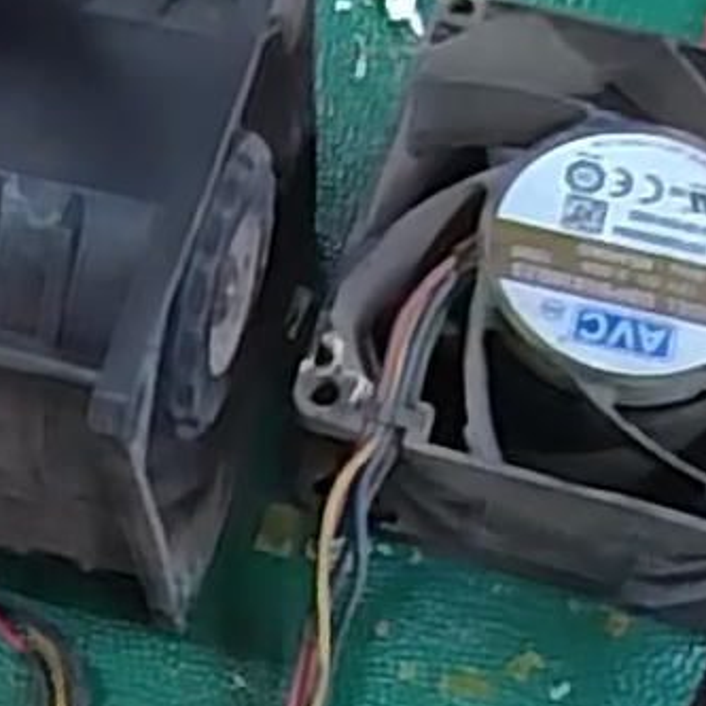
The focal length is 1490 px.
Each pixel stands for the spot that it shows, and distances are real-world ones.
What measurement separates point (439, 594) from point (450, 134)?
2.85 inches

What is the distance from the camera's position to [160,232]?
0.561 feet

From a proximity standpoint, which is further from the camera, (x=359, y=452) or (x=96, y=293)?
(x=359, y=452)

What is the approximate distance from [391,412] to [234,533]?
0.046 metres

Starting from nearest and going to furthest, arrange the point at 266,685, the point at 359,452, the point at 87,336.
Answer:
the point at 87,336 < the point at 359,452 < the point at 266,685

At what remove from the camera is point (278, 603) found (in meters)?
0.232

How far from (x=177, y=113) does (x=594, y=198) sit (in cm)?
7.4

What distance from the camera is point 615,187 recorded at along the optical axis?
223mm

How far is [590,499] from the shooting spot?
20.1cm

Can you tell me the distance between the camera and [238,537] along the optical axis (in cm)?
23.8

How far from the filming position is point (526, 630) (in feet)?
0.754

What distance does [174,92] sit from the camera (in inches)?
6.99

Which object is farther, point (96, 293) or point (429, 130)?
point (429, 130)

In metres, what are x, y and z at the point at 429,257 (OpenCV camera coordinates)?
(0.011, -0.014, 0.221)

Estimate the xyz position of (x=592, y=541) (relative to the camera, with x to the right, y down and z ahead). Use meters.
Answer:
(0.034, 0.027, 0.211)

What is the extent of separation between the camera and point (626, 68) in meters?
0.242

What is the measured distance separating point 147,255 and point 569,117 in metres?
0.086

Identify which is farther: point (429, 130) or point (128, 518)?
point (429, 130)

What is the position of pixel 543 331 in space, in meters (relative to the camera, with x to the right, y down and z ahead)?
(0.027, -0.003, 0.212)

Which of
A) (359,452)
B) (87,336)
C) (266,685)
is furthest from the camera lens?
(266,685)

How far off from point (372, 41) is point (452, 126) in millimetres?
54

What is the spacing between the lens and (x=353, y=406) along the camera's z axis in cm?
20.5
